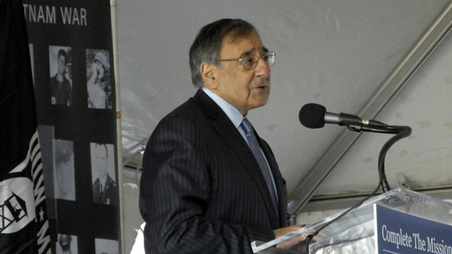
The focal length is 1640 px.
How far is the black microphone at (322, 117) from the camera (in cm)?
460.9
